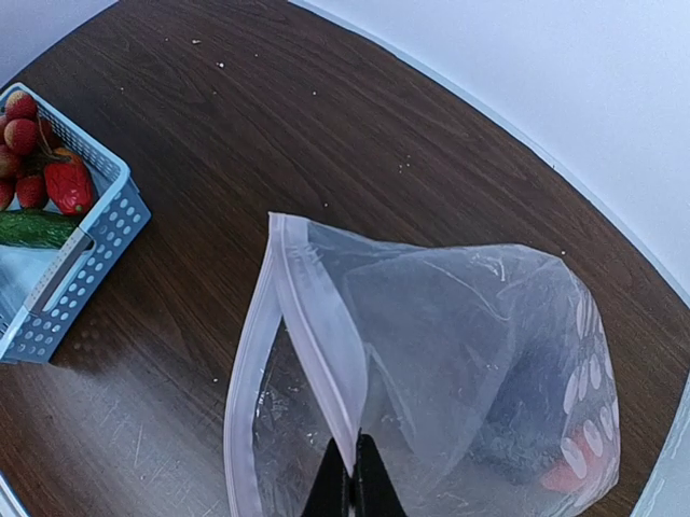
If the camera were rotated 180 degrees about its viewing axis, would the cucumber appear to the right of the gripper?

yes

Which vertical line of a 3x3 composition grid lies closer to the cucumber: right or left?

left

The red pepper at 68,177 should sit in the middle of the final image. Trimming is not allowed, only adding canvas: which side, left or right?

left

